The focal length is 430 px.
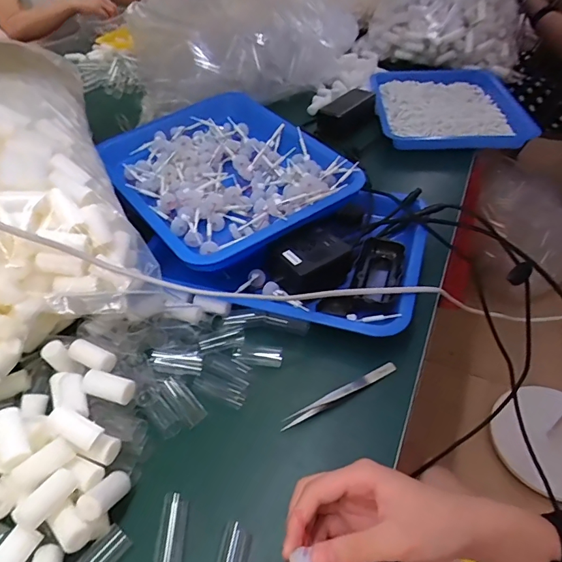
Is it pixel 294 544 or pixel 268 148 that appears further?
pixel 268 148

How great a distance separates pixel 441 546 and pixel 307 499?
8.8cm

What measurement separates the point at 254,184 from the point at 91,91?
2.370 feet

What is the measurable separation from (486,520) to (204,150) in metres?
0.513

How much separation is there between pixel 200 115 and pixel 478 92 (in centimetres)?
64.8

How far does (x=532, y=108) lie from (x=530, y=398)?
3.814ft

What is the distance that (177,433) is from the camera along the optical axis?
38.5 centimetres

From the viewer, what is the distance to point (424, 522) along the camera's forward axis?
28.1 cm

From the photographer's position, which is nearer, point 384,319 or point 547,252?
point 384,319

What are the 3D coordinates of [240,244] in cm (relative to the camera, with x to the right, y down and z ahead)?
(-4.6, -4.1, 48.2)

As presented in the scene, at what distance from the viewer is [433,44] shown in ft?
3.424

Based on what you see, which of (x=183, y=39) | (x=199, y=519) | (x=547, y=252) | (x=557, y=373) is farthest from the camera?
(x=547, y=252)

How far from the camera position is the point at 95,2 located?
1.251m

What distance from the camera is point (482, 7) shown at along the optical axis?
1.014m

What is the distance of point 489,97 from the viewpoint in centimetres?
91.9

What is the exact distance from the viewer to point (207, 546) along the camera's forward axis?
325 millimetres

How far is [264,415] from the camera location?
39.8cm

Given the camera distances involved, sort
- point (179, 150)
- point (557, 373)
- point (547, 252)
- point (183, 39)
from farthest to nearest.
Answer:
point (547, 252)
point (557, 373)
point (183, 39)
point (179, 150)

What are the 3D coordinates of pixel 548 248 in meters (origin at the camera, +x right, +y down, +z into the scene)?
(0.923, -0.113, 1.480)

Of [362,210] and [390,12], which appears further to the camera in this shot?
[390,12]

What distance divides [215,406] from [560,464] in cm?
107.1

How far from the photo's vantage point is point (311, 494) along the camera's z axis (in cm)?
29.8

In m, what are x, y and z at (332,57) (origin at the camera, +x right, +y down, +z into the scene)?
(0.123, -0.532, 1.019)
